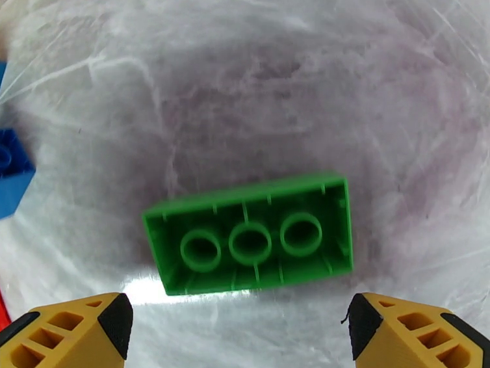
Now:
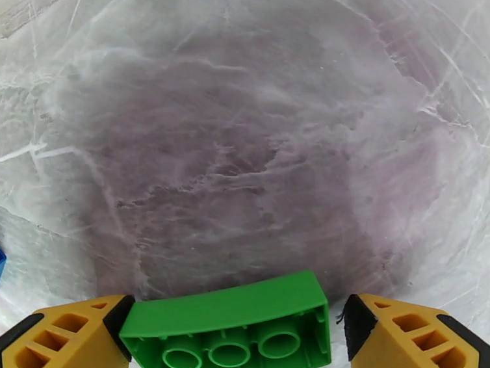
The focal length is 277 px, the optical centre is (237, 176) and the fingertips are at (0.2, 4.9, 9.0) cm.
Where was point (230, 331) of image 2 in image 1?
[252, 213]
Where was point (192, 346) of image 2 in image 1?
[213, 232]
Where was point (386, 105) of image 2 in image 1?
[389, 41]
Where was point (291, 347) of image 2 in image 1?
[312, 241]
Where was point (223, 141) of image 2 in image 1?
[258, 53]
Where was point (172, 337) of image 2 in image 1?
[196, 217]
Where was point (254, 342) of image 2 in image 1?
[275, 234]
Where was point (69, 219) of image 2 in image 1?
[113, 119]
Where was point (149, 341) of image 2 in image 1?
[171, 226]
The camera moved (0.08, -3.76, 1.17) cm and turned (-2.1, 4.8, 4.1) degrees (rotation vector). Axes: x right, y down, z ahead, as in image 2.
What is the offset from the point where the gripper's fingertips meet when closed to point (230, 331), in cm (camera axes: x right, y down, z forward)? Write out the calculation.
Same point in image 1: (252, 213)
Lens distortion: too large to triangulate
Depth ≈ 7.2 cm
Right of the camera ≈ -0.2 cm
Down from the camera ≈ 4.6 cm
From the fingertips = (right, down, depth) - fingertips = (-0.2, 4.6, 7.2) - (0.2, 4.9, 9.0) = (-0.4, -0.3, -1.8) cm
If I closed now, would that point be between the fingertips? maybe
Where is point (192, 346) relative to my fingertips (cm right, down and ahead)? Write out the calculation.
Same point in image 1: (213, 232)
Lens distortion: too large to triangulate
Depth ≈ 7.1 cm
Right of the camera ≈ -1.4 cm
Down from the camera ≈ 5.2 cm
From the fingertips = (right, down, depth) - fingertips = (-1.4, 5.2, 7.1) - (0.2, 4.9, 9.0) = (-1.6, 0.3, -1.9) cm
If I closed now, would that point be between the fingertips? yes
